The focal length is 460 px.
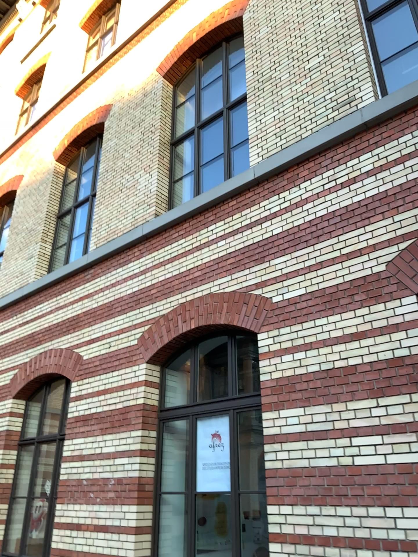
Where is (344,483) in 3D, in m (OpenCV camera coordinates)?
(1.06, 1.64, 3.61)

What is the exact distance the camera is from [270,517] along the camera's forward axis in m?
3.99

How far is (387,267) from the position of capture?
396 cm

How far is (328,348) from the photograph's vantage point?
13.4ft

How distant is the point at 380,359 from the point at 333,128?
2.46m

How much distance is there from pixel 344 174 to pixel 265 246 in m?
1.07

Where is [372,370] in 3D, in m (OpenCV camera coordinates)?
(1.33, 0.79, 3.75)

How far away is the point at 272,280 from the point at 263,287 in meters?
0.12

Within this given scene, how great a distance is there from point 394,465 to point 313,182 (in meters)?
2.76

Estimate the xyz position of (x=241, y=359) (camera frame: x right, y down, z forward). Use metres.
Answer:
(0.36, 0.93, 4.97)

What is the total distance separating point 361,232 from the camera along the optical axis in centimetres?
425

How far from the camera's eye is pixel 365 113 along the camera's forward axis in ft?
15.1

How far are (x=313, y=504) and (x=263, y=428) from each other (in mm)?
768

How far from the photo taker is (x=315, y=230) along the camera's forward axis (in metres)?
4.62

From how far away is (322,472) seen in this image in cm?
376

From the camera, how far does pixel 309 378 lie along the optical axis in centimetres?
411

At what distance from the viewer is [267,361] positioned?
4492 millimetres
